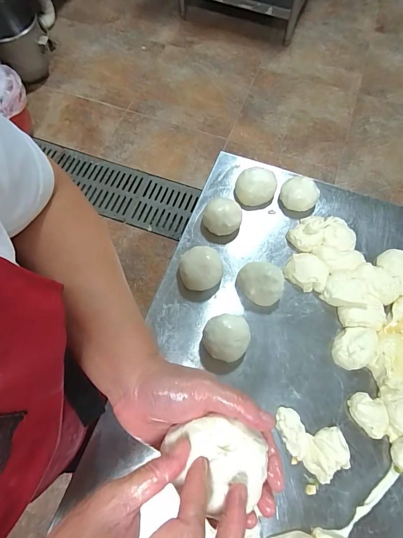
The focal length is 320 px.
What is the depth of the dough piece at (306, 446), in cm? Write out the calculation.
Endpoints: (278, 408), (348, 469)
Physical size ≈ 13.8 cm
Size in the image = √((348 - 278)² + (469 - 408)²) = 93 px
Distance from the camera = focal length · physical size / size in the image = 320 · 13.8 / 93 = 47.5 cm
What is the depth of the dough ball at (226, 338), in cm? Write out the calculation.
Endpoints: (227, 313), (227, 363)
Physical size ≈ 8.1 cm
Size in the image = 363 - 313 = 50 px
Distance from the camera = focal length · physical size / size in the image = 320 · 8.1 / 50 = 51.8 cm
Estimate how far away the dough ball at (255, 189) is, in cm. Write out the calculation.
Endpoints: (234, 187), (276, 187)
Physical size ≈ 8.5 cm
Size in the image = 276 - 234 = 42 px
Distance from the camera = focal length · physical size / size in the image = 320 · 8.5 / 42 = 64.8 cm
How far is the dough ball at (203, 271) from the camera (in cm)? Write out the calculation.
Endpoints: (200, 245), (200, 291)
Physical size ≈ 8.2 cm
Size in the image = 291 - 245 = 46 px
Distance from the camera = focal length · physical size / size in the image = 320 · 8.2 / 46 = 57.0 cm
